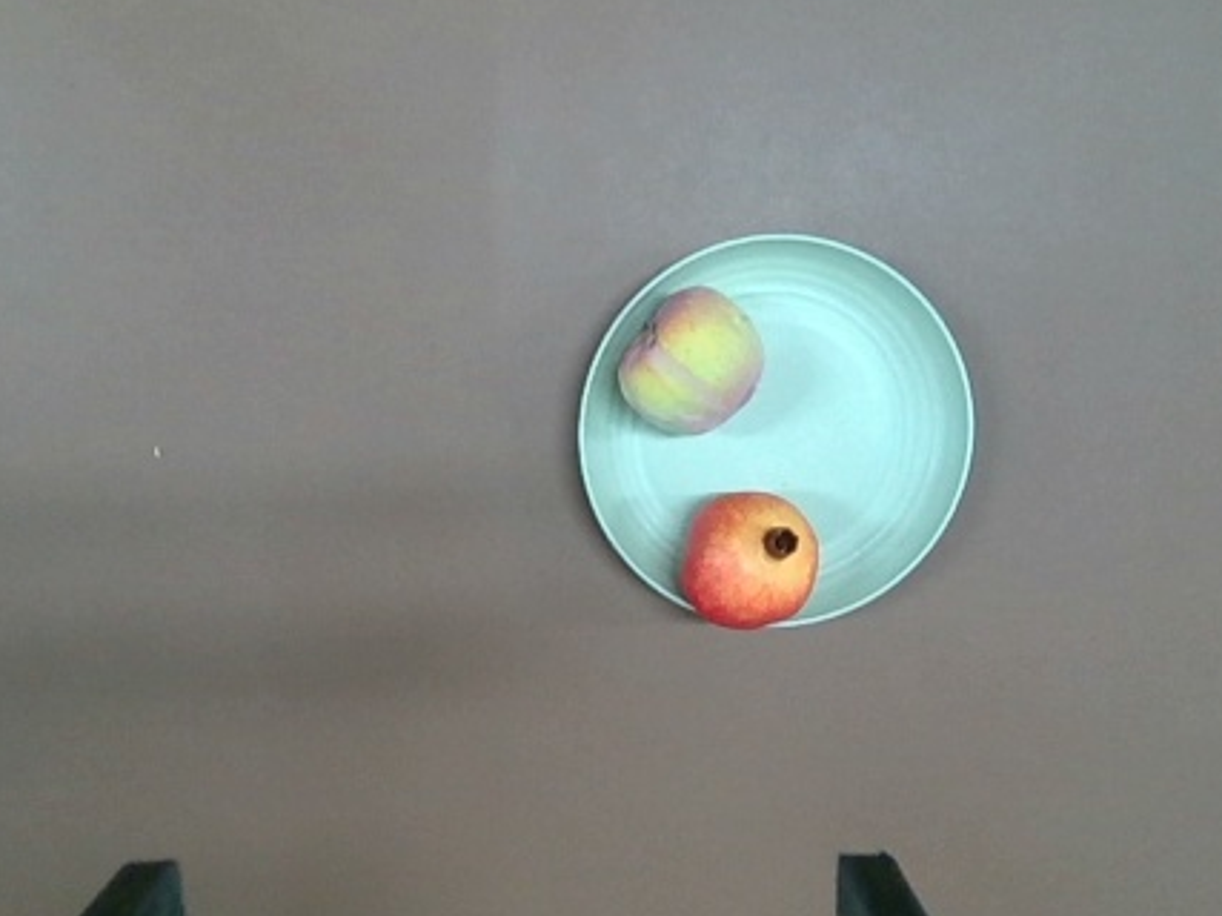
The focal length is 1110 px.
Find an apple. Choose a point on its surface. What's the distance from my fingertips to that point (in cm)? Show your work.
Where the fingertips would meet: pixel (511, 877), depth ≈ 16.4 cm
Apple: pixel (754, 548), depth ≈ 59.0 cm
Forward = object depth − fingertip depth = 59.0 − 16.4 = 42.6 cm
Right of the fingertips ≈ 10.1 cm
Down from the fingertips ≈ -2.0 cm
Straight-line distance = √(forward² + right² + down²) = √(42.6² + 10.1² + (-2.0)²) = 43.8 cm
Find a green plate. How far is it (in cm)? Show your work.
Pixel: (854, 427)
Edges: (585, 390), (968, 463)
Size in the image = √((968 − 585)² + (463 − 390)²) = 390 px
Real size ≈ 22.1 cm
Distance from the camera = focal length × real size ÷ size in the image = 1110 × 22.1 ÷ 390 = 62.9 cm
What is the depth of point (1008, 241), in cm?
63.1
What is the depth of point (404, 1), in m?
0.619
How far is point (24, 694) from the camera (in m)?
0.685
